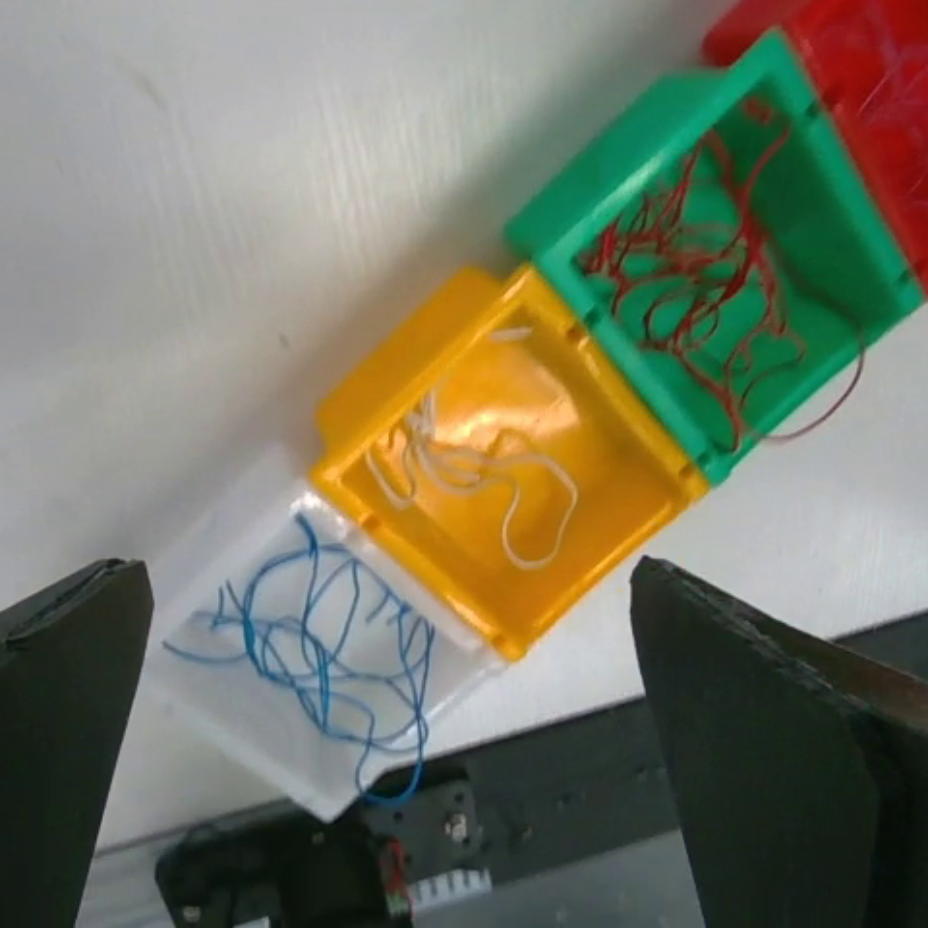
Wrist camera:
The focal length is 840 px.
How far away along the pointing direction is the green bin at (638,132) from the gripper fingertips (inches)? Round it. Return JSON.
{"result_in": 9}
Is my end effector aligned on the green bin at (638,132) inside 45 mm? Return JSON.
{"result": false}
